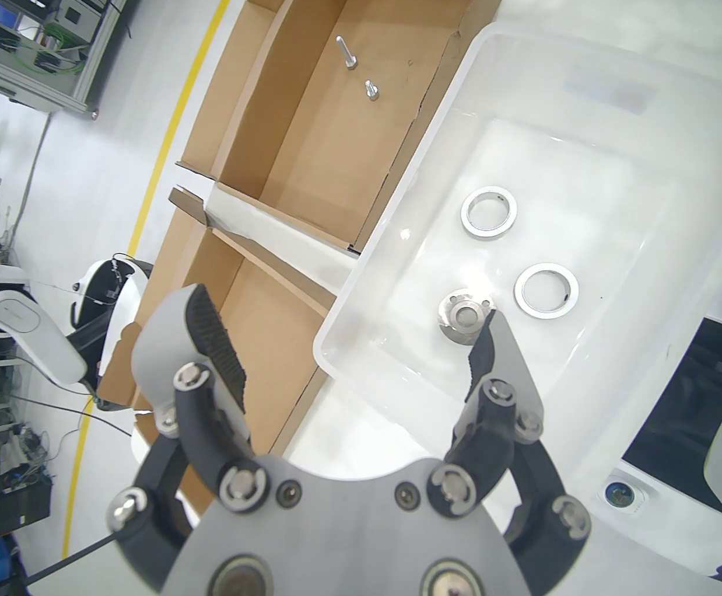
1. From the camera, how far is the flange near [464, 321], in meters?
Roughly 0.264m
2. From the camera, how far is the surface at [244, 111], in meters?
Roughly 0.328m
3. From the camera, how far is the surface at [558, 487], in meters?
Roughly 0.070m
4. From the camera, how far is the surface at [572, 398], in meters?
Roughly 0.242m
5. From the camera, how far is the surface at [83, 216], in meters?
Roughly 1.966m
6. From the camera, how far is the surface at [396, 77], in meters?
Roughly 0.322m
